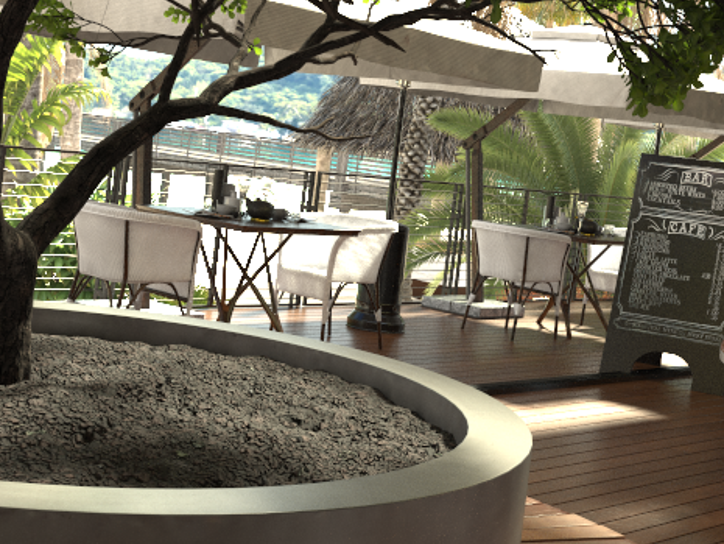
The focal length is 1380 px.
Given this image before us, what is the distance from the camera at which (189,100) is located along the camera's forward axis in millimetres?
2546

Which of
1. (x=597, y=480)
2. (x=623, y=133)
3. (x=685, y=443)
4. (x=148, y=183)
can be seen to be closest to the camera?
(x=597, y=480)

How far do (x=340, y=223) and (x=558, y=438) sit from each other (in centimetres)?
268

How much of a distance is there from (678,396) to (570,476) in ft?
8.26

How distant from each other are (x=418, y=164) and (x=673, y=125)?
5.70m

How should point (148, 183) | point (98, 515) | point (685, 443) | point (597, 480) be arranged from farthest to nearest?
point (148, 183)
point (685, 443)
point (597, 480)
point (98, 515)

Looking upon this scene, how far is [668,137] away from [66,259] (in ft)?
25.7

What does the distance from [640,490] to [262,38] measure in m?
2.58

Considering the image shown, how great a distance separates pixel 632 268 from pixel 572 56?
1645 millimetres

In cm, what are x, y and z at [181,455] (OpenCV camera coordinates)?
(-26, 26, 199)

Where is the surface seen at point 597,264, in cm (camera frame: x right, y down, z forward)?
(187, -7, 1106)

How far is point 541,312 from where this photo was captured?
11.6 metres

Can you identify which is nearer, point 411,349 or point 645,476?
point 645,476

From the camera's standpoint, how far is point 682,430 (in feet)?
23.4

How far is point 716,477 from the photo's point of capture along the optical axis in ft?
20.2

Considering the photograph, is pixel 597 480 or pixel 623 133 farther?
pixel 623 133

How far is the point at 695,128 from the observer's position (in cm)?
1212

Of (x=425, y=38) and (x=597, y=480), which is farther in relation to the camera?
(x=425, y=38)

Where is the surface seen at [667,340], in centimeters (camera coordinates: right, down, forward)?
(187, 41, 857)

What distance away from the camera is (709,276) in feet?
28.0

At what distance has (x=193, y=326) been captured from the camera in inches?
121

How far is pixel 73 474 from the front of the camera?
6.08ft

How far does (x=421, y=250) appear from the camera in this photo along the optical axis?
1719 centimetres
